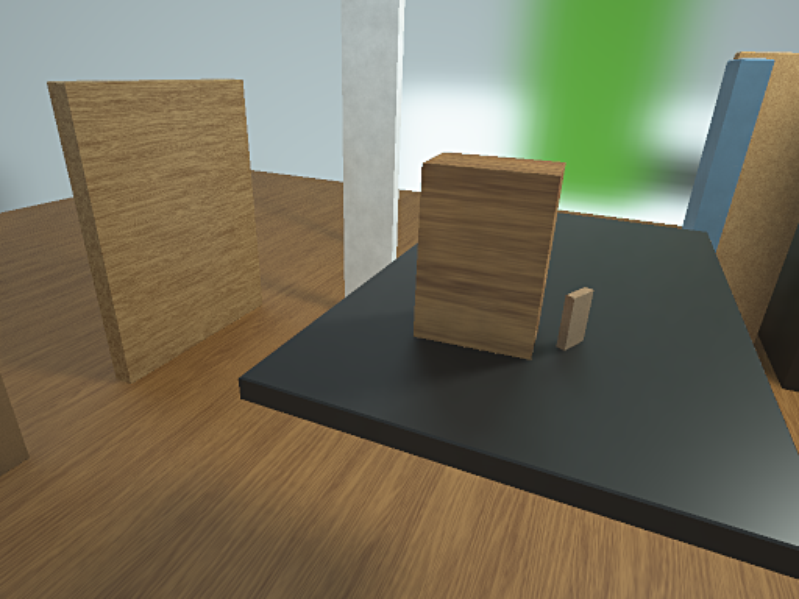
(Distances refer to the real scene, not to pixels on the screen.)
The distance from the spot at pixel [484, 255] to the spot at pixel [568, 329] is 140mm.
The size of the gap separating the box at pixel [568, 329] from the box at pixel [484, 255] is 25mm.
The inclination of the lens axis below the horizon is 25 deg.
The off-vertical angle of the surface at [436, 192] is 0 deg.
